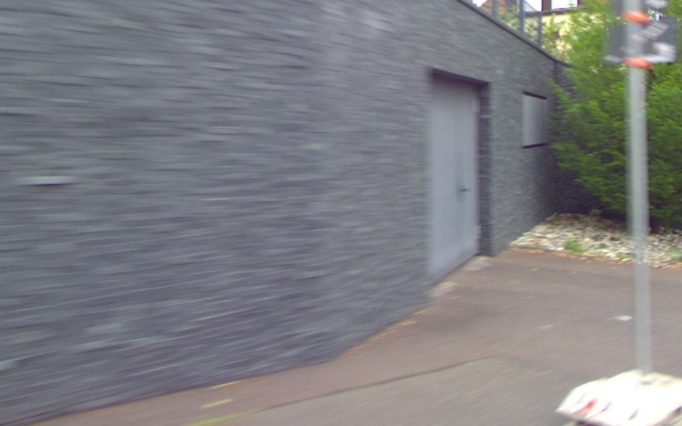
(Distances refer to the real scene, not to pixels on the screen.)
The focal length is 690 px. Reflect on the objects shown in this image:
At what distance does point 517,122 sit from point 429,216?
415 cm

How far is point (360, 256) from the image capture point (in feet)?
17.2

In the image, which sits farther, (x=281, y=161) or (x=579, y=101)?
(x=579, y=101)

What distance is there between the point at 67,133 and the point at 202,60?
35.0 inches

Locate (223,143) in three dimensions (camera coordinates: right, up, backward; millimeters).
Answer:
(-709, 402, -4083)

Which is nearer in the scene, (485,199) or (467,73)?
(467,73)

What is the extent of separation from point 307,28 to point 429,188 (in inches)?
109

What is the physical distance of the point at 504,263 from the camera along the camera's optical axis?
909cm

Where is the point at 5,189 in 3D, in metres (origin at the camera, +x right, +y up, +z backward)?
(-1.64, 0.11, -3.27)

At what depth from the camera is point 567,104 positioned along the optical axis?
43.0 feet

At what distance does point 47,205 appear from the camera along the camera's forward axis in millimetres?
3384

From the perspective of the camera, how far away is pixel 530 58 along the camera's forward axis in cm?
1201

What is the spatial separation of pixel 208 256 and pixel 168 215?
0.38 meters

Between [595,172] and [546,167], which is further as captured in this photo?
[546,167]

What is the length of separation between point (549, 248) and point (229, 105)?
7.36 m

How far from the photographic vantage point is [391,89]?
577cm

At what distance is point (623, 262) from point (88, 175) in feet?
26.6

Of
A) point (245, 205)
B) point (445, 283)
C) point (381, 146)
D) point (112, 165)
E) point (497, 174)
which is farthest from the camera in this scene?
point (497, 174)

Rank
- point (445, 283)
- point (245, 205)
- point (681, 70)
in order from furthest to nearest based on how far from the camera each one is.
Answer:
point (681, 70) > point (445, 283) > point (245, 205)

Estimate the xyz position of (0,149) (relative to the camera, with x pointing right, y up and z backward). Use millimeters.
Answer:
(-1665, 297, -3251)

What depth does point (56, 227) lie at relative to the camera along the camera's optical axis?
3407 millimetres

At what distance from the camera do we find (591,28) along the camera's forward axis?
12670 mm

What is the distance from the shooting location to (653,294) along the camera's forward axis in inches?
305
